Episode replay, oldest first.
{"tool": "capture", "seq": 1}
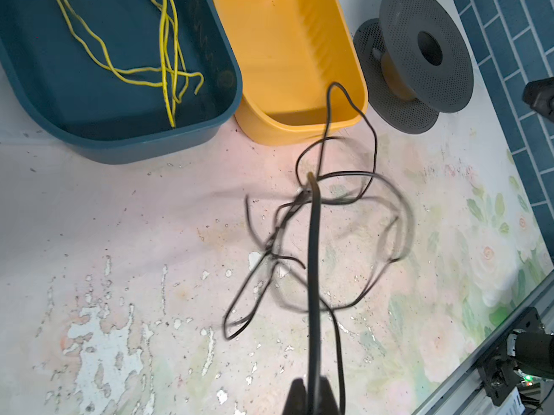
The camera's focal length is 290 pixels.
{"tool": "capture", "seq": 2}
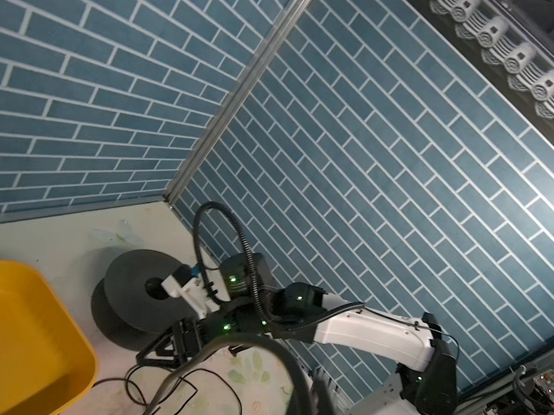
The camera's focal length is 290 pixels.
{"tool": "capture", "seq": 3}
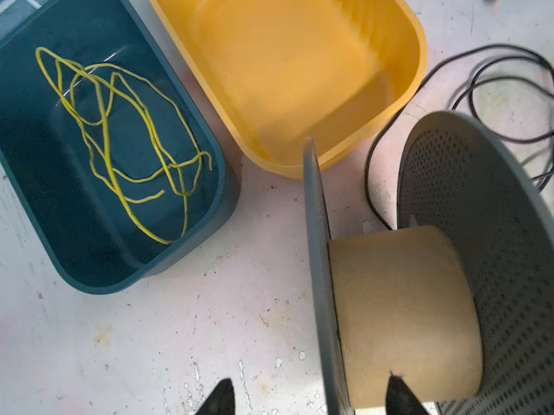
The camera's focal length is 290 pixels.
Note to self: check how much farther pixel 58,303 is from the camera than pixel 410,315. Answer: 8.2 inches
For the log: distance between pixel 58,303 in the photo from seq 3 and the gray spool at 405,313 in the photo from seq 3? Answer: 14.1 inches
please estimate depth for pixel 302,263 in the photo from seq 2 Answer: 34.0 inches
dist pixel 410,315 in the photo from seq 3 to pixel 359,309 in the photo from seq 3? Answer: 0.9 inches
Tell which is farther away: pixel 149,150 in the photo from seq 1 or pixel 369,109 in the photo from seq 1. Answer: pixel 369,109 in the photo from seq 1
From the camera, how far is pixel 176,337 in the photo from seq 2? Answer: 17.0 inches
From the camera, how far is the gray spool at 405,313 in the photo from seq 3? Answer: 4.6 inches
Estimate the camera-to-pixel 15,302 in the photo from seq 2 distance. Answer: 20.6 inches
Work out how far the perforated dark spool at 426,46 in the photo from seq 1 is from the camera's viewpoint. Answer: 17.5 inches
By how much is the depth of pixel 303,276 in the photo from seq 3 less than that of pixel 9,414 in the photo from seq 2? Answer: 5.9 inches
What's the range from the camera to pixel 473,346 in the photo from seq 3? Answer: 4.3 inches
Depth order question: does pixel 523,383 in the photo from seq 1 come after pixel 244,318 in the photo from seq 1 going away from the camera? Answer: yes
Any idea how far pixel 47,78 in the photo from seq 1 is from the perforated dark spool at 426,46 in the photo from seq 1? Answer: 19.1 inches
